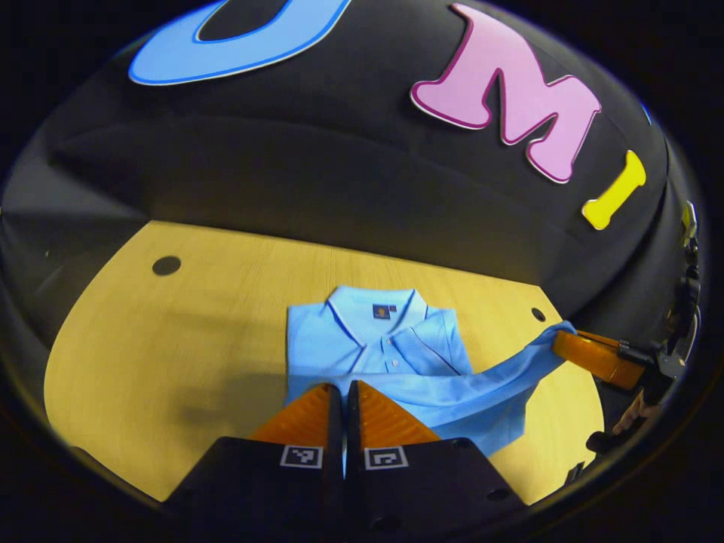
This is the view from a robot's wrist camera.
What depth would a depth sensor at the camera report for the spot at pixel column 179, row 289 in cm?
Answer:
approx. 29.4 centimeters
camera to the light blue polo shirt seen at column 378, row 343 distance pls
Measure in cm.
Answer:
approx. 32.7 centimeters
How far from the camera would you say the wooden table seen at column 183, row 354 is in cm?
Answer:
approx. 22.2 centimeters
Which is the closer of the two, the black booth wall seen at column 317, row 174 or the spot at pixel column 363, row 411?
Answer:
the spot at pixel column 363, row 411
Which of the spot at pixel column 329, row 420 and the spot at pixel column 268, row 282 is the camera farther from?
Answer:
the spot at pixel column 268, row 282
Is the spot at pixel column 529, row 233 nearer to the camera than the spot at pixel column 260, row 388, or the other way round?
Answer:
the spot at pixel column 260, row 388
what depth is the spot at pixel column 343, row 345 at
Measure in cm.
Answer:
approx. 31.0 centimeters
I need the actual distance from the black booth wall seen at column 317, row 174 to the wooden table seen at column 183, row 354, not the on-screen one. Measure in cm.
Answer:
approx. 32.3 centimeters
